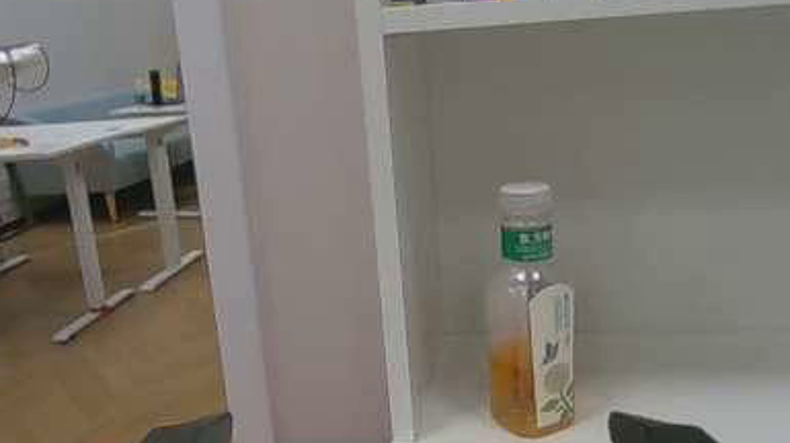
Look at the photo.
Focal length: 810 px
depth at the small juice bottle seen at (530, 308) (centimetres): 60.6
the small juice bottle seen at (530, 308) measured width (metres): 0.065
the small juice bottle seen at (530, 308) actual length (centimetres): 19.9
